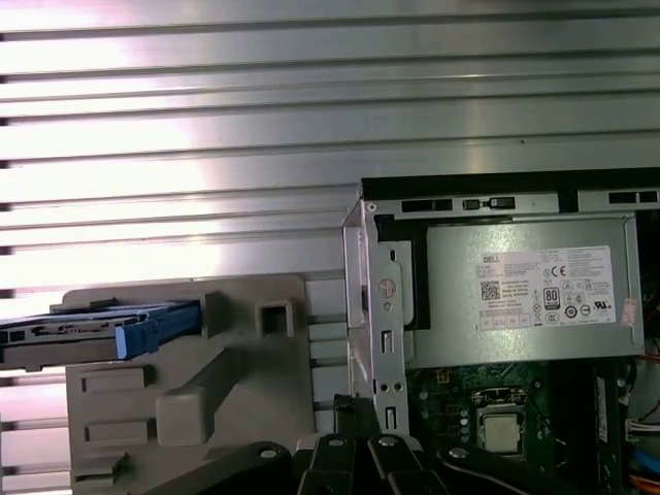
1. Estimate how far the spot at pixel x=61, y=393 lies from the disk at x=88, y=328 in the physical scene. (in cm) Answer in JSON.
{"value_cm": 21}
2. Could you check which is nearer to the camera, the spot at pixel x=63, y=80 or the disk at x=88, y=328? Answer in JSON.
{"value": "disk at x=88, y=328"}
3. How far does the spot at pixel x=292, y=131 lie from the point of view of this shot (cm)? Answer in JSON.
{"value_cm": 38}
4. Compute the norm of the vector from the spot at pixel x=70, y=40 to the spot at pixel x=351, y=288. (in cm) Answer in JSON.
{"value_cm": 35}
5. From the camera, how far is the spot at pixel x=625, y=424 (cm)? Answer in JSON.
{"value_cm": 34}
